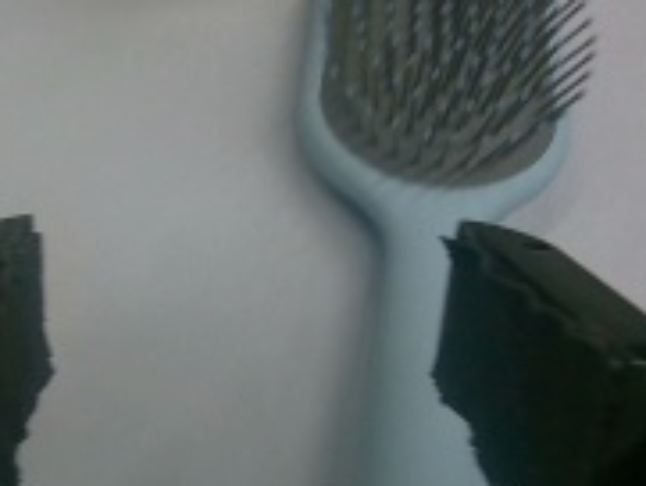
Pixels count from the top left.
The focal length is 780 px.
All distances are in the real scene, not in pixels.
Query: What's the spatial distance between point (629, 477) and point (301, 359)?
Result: As the crow flies, point (629, 477) to point (301, 359) is 119 millimeters.
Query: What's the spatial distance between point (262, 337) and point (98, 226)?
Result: As the crow flies, point (262, 337) to point (98, 226) is 56 millimeters.
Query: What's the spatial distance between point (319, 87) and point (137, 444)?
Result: As the crow flies, point (319, 87) to point (137, 444) is 106 millimeters.
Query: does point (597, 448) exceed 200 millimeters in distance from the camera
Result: no
